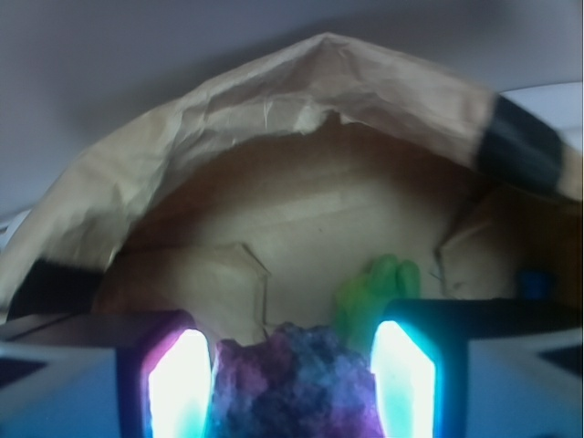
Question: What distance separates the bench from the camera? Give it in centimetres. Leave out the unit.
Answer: Not in view

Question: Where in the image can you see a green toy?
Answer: (373, 295)

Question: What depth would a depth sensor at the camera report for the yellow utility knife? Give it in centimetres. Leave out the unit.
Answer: Yellow utility knife not found

